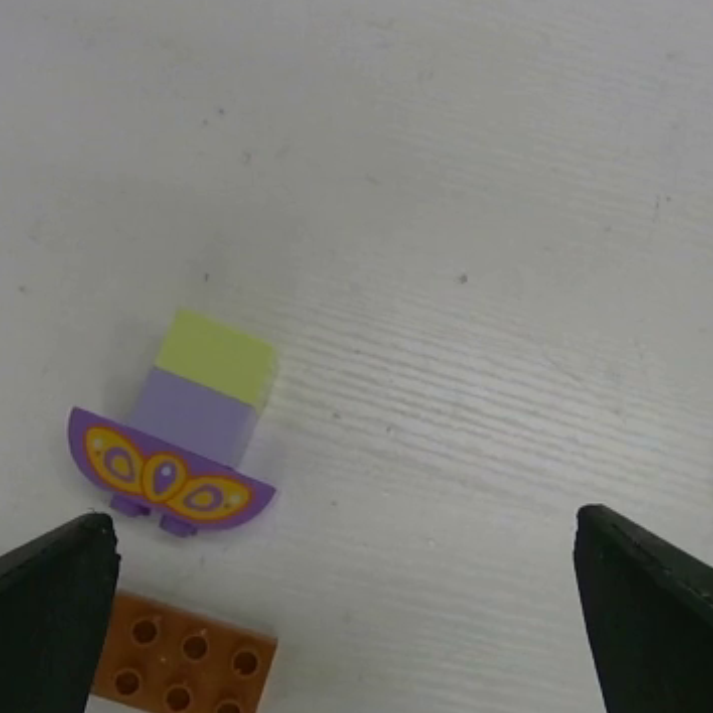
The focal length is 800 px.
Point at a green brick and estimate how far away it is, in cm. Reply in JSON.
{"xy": [210, 353], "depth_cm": 23.3}
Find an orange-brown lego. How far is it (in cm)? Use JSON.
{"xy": [178, 665], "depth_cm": 24.2}
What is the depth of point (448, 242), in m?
0.28
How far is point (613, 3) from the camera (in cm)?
29.1
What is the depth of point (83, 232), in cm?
26.5
